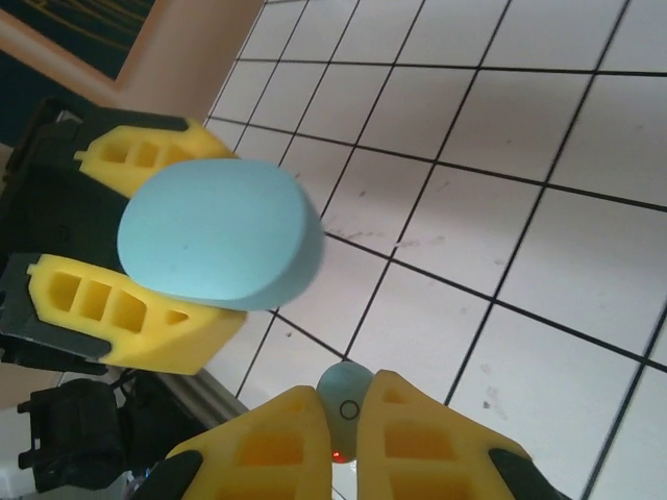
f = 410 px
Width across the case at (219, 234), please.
Approximately 40 mm.

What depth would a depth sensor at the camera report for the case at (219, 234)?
Approximately 104 mm.

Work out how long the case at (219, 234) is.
Approximately 59 mm.

